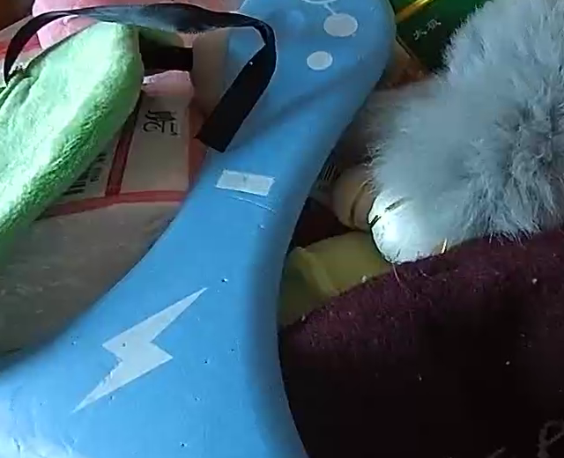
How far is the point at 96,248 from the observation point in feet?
0.461

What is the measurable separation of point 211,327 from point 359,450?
0.046 metres

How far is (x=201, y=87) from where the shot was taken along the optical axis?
188 mm

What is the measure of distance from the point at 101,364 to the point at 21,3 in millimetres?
730

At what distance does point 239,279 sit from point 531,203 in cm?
7.3

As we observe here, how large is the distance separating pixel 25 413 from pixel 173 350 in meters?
0.042

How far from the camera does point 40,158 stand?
13.9cm

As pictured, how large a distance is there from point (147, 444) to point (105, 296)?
46mm

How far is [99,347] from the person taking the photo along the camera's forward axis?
0.401 feet

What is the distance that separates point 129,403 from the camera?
0.110 m

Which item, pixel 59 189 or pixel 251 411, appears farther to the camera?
pixel 59 189

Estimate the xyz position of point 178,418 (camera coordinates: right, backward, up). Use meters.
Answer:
(-0.021, -0.105, -0.039)

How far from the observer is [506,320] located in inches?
4.82

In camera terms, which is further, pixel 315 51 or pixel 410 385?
pixel 315 51

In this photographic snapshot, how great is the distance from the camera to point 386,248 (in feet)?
0.447

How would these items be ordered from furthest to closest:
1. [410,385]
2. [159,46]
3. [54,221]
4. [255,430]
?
[159,46] > [54,221] > [410,385] > [255,430]

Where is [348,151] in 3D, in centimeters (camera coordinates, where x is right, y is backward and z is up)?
(1.9, -15.5, 2.3)

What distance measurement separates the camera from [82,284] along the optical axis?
0.452ft

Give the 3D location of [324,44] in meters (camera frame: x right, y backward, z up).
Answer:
(0.014, -0.160, 0.057)

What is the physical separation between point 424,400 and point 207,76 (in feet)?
0.429

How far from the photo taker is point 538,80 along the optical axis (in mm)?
126

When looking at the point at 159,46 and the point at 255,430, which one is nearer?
the point at 255,430

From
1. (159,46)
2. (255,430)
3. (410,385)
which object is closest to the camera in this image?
(255,430)
